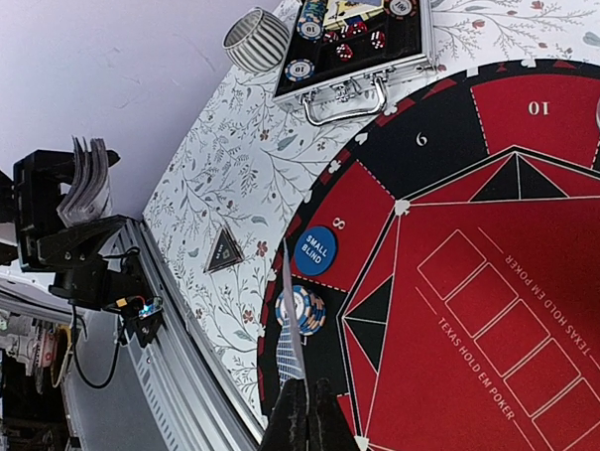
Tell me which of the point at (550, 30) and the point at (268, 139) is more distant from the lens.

the point at (268, 139)

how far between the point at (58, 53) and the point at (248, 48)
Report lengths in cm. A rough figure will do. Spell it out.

thirty-seven centimetres

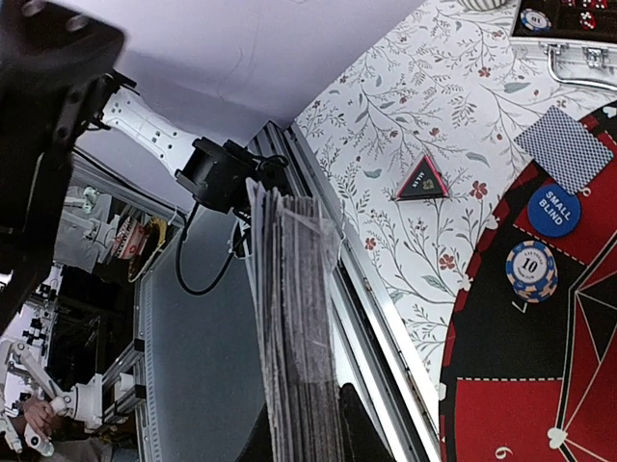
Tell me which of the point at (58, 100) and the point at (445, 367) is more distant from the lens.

the point at (445, 367)

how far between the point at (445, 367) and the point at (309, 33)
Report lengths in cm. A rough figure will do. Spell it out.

fifty-five centimetres

